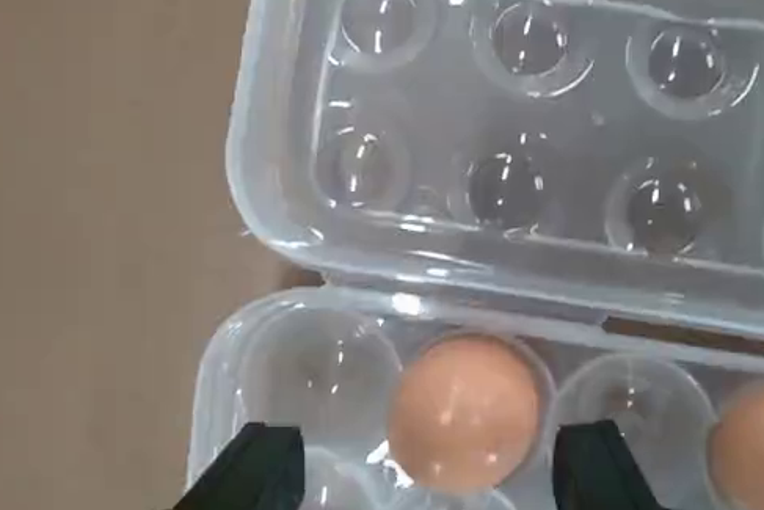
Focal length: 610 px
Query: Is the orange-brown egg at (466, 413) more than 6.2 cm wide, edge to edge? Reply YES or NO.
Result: NO
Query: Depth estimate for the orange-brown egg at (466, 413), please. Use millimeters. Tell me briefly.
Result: Seen from the camera, the orange-brown egg at (466, 413) lies at a depth of 162 mm.
